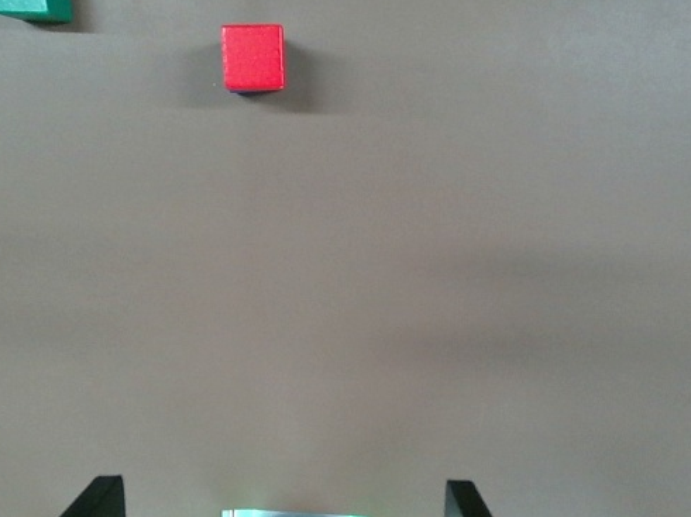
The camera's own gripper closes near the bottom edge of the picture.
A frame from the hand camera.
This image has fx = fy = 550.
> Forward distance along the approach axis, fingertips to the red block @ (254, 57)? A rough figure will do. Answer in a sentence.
The along-axis distance from the fingertips to the red block @ (254, 57) works out to 32 cm.
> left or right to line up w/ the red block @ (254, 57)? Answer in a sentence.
For alignment with the red block @ (254, 57), the direction of travel is left.
